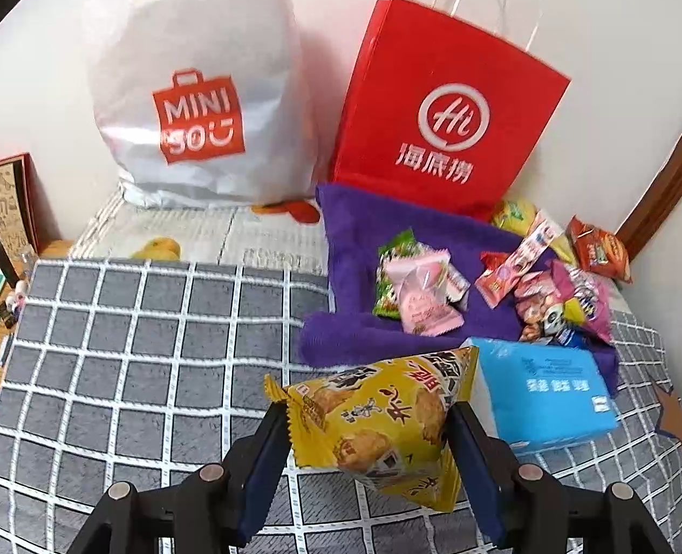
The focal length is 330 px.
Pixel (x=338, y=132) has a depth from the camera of sixteen inches.
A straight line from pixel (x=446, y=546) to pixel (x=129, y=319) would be eleven inches long.
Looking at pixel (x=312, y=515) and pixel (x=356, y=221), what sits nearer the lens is pixel (x=312, y=515).
